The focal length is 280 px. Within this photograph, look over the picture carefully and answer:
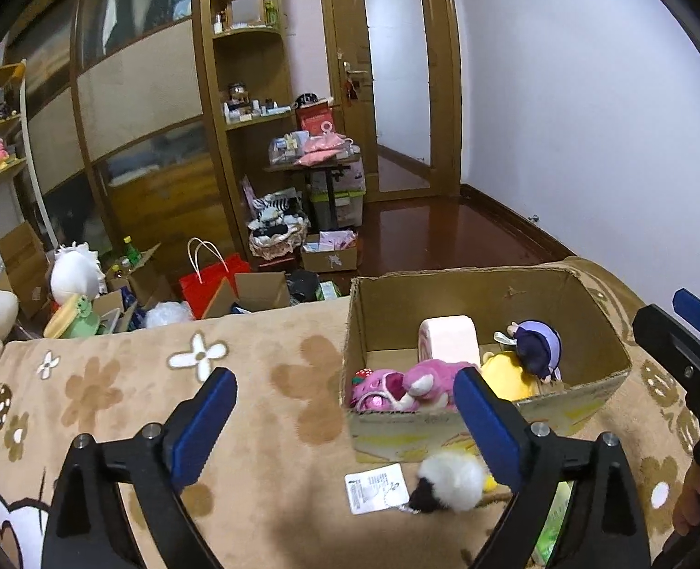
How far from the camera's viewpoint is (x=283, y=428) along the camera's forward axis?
10.12 inches

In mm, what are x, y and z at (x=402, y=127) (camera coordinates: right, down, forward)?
(360, -1074, 1708)

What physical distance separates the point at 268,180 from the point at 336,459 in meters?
1.370

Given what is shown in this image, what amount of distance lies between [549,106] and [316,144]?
1198 mm

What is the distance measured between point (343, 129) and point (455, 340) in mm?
1691

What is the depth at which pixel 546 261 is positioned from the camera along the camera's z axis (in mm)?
1265

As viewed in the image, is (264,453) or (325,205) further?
(325,205)

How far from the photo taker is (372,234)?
1581 millimetres

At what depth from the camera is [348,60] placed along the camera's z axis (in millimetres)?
1343

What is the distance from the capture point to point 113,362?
1.081 ft

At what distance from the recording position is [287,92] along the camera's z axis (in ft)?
3.688

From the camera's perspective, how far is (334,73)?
4.486ft

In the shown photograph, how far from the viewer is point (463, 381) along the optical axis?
99 millimetres

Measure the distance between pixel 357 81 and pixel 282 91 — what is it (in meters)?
0.581

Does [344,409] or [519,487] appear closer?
[519,487]

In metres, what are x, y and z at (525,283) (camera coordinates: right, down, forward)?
(0.185, -0.002, 0.259)

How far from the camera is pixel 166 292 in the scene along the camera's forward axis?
1067mm

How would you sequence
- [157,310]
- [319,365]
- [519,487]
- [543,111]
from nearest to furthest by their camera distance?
[519,487], [319,365], [157,310], [543,111]

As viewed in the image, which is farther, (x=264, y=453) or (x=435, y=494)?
(x=264, y=453)

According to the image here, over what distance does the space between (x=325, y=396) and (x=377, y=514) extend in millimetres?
138

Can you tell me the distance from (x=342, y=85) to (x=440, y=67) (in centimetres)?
70.4

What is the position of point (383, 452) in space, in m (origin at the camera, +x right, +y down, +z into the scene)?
(0.027, 0.134, 0.199)

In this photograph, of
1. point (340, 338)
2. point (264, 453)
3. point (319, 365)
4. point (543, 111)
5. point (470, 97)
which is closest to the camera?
point (264, 453)
